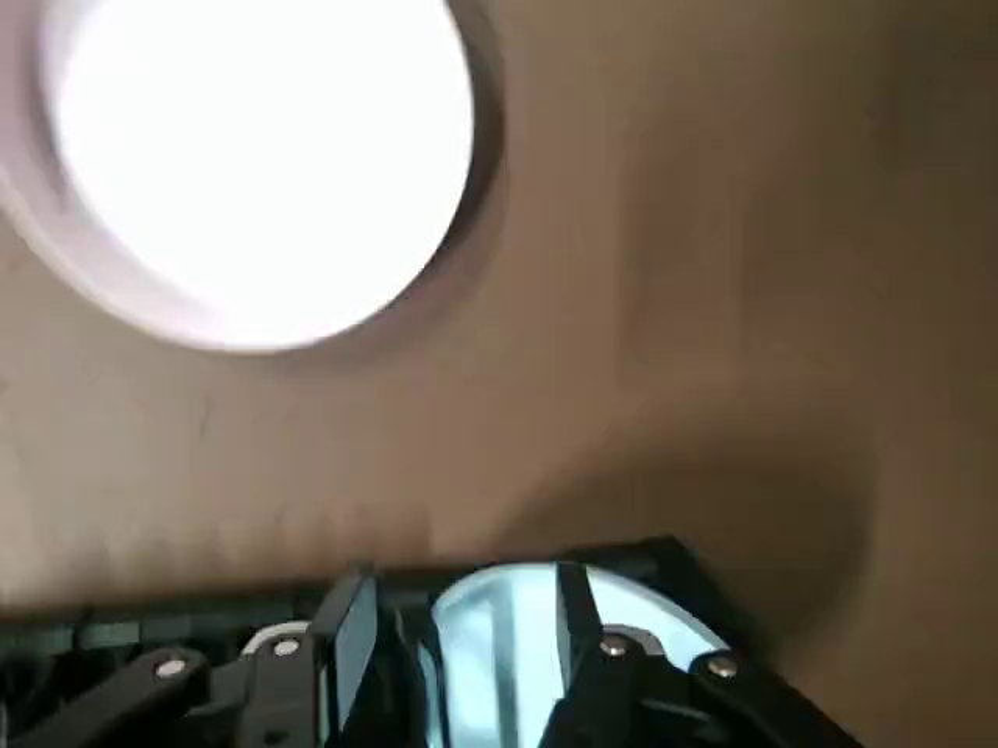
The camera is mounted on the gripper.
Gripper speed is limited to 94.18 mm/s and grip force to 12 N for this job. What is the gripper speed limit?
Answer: 94.18 mm/s
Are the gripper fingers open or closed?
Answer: Open
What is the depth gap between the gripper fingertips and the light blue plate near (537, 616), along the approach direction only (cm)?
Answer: ~12.2 cm
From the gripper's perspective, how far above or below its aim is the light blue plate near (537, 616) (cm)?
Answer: 7.3 cm down
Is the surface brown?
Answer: Yes, the surface is brown.
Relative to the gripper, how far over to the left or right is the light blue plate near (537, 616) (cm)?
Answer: 2.5 cm to the right
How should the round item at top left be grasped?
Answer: Gently, by its rim
